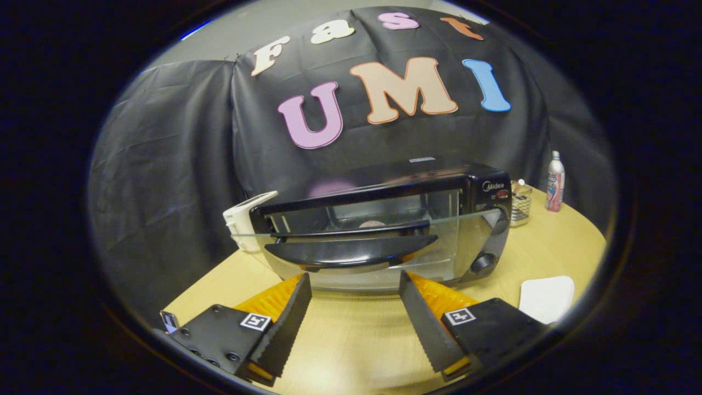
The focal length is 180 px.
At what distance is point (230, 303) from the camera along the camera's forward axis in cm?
25.5

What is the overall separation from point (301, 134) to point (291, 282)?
2.313 feet

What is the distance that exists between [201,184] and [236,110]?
49.2 centimetres

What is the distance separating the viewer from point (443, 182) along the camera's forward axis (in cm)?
16.0

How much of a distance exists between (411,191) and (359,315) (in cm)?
21.6

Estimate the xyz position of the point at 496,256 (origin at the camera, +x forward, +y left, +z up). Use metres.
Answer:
(0.174, -0.188, -0.079)

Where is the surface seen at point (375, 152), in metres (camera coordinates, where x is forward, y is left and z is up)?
(0.641, -0.077, 0.221)

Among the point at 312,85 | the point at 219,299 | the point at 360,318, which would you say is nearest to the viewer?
the point at 360,318

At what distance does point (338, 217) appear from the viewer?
1.398ft

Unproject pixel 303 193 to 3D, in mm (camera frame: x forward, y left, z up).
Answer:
(222, 66, 16)

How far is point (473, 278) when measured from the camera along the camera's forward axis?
0.198 meters

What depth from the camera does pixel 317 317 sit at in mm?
224

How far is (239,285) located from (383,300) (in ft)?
1.099

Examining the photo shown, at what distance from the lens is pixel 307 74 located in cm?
55.8

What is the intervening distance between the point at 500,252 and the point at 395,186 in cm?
18.0

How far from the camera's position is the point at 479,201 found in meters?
0.153

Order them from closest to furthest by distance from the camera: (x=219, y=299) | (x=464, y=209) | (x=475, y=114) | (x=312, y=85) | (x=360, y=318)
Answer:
1. (x=464, y=209)
2. (x=360, y=318)
3. (x=219, y=299)
4. (x=475, y=114)
5. (x=312, y=85)

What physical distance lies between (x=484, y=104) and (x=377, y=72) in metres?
0.440

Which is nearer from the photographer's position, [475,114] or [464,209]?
[464,209]

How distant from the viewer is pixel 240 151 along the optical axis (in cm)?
77.3

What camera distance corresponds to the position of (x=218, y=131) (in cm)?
68.2

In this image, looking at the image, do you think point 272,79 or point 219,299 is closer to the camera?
point 219,299

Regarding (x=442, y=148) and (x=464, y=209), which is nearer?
(x=464, y=209)
